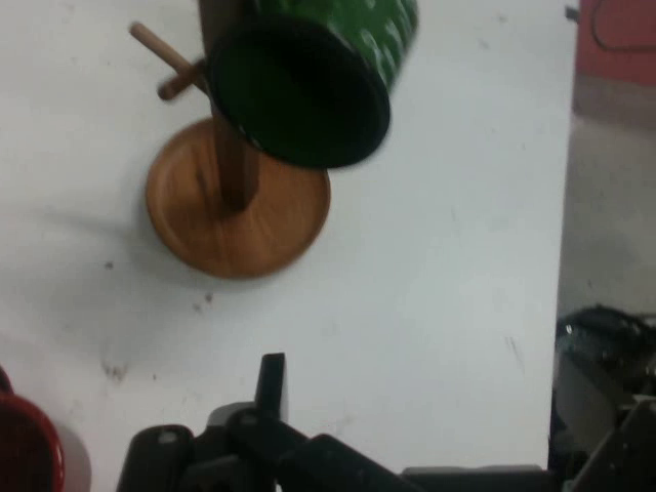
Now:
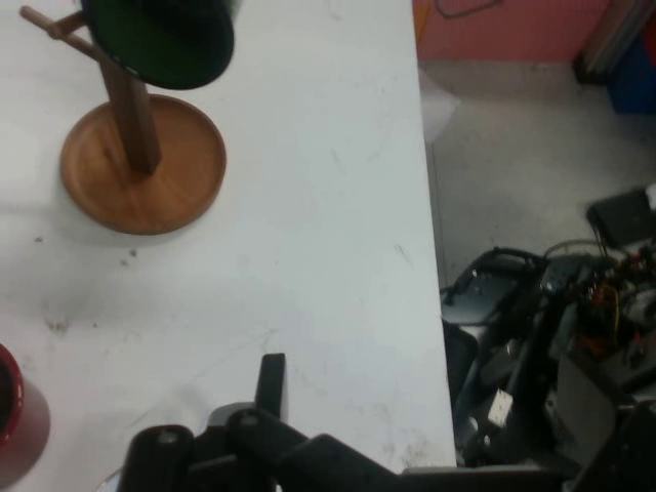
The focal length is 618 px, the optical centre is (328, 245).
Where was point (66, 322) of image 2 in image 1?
[124, 368]
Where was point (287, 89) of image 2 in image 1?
[410, 124]
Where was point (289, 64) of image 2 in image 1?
[417, 93]
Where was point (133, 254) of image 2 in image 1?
[209, 300]
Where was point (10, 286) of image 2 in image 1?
[72, 315]
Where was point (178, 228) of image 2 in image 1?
[262, 276]
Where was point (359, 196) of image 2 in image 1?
[472, 270]
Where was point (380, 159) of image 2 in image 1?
[505, 228]
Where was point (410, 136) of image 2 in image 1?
[545, 205]
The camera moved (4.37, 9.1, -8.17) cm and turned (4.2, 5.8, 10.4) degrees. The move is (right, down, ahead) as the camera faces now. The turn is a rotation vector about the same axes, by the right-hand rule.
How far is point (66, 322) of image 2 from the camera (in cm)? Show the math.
Same point in image 1: (124, 368)
Lens distortion: small
Corrected for the turn = (124, 368) rotated by (-4.2, -5.8, -10.4) degrees = (79, 464)
Parallax in y = 464 - 322 = 142 px
Pixels from centre = 464 - 245 = 219 px
Depth = (focal length * move down - pixels from centre * move ahead) / parallax = (618 * 9.1 - 219 * (-8.17)) / 142 = (5623.8 - (-1789.23)) / 142 = 7413.03 / 142 = 52.2 cm
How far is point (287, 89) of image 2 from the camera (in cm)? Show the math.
Same point in image 1: (410, 124)
Lens distortion: small
Corrected for the turn = (410, 124) rotated by (-4.2, -5.8, -10.4) degrees = (328, 164)
Parallax in y = 164 - 89 = 75 px
Pixels from centre = 164 - 245 = -81 px
Depth = (focal length * move down - pixels from centre * move ahead) / parallax = (618 * 9.1 - (-81) * (-8.17)) / 75 = (5623.8 - 661.77) / 75 = 4962.03 / 75 = 66.2 cm
